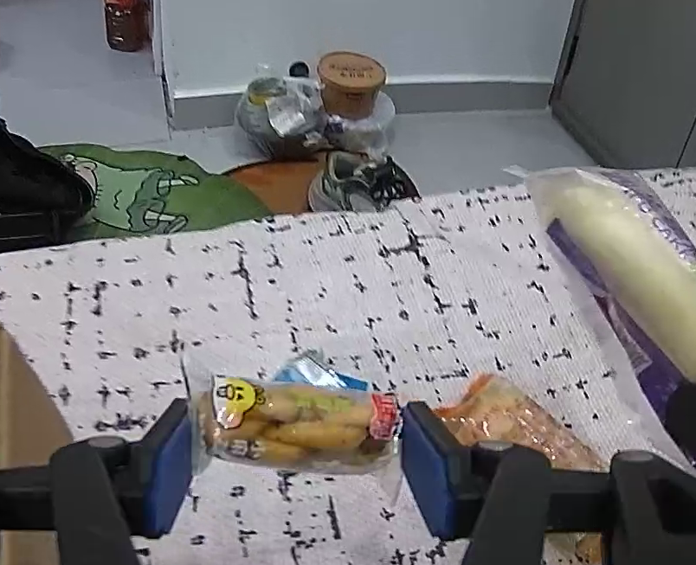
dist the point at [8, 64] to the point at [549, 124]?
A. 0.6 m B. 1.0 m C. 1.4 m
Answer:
C
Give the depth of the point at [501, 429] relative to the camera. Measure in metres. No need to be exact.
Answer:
0.3 m
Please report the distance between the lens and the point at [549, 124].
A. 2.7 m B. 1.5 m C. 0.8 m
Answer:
B
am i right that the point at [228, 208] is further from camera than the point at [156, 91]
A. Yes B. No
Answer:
B
